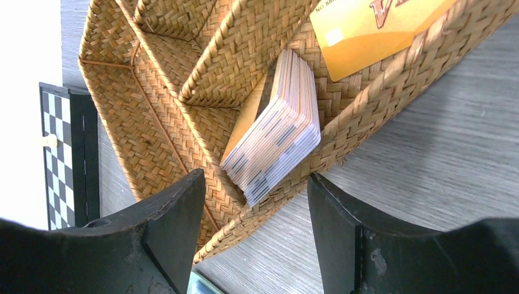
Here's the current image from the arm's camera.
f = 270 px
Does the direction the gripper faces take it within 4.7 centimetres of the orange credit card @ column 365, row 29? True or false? False.
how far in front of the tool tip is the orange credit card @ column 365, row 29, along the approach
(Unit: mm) 65 millimetres.
